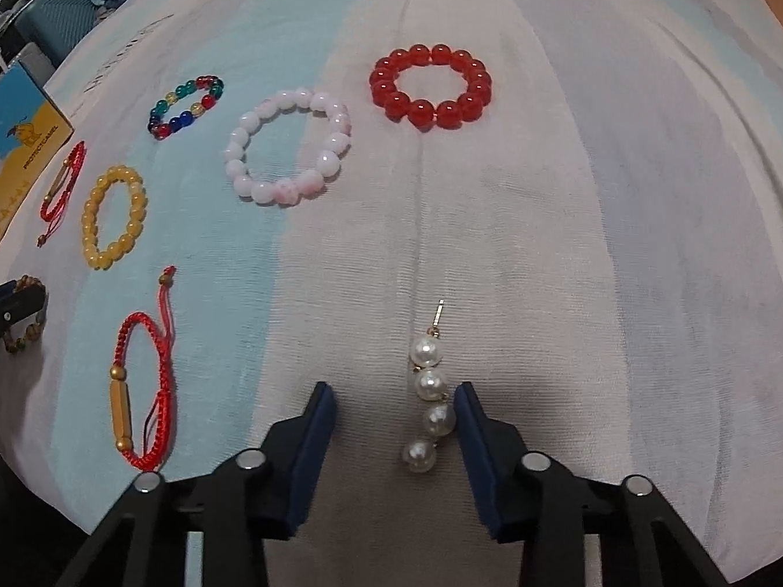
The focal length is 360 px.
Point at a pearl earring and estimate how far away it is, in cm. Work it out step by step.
Pixel: (431, 386)
Endpoints: (425, 471), (437, 304)
Apparent size = sqrt((437 - 425)^2 + (471 - 304)^2) = 167 px
Actual size ≈ 6.0 cm
Distance = focal length * actual size / apparent size = 360 * 6.0 / 167 = 12.9 cm
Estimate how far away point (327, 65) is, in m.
0.191
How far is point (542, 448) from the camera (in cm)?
11.1
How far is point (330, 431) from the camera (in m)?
0.110
